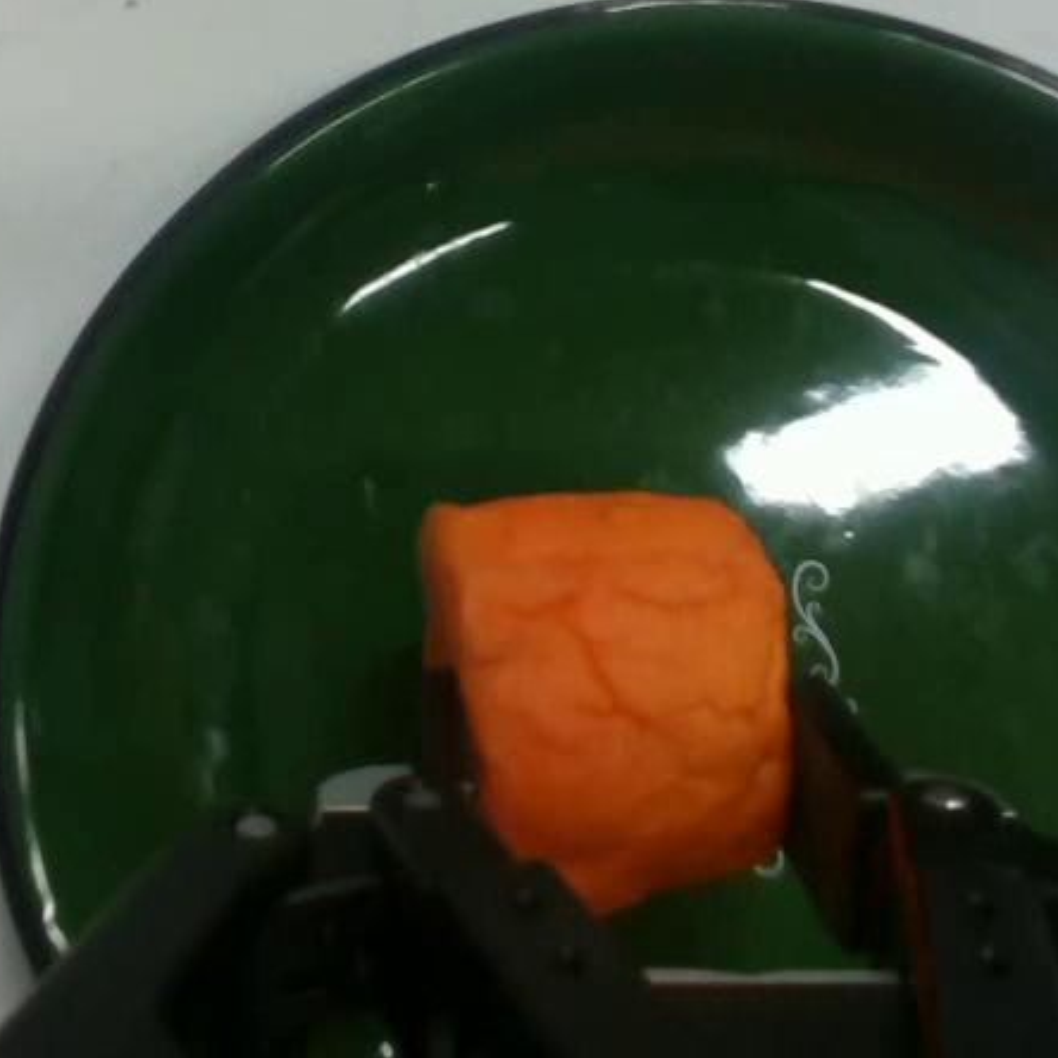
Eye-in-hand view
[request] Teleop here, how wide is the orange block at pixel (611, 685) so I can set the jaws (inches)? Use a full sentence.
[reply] The true width of the orange block at pixel (611, 685) is 1.6 in.
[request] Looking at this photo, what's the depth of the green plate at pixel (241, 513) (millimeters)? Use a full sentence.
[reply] Relative to the camera, the green plate at pixel (241, 513) sits at a depth of 259 mm.
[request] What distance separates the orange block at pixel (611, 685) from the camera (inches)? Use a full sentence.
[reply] The camera is separated from the orange block at pixel (611, 685) by 7.0 in.
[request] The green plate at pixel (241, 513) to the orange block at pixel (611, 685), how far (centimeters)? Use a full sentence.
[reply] The green plate at pixel (241, 513) and the orange block at pixel (611, 685) sit about 9.9 cm from each other.
